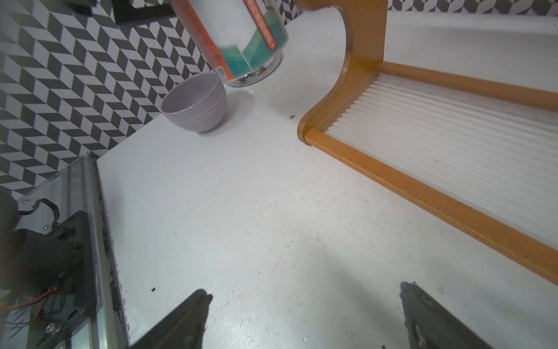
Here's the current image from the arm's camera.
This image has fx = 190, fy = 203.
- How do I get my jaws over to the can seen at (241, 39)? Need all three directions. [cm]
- Go 4.9 cm left, 11.7 cm up and 15.0 cm forward.
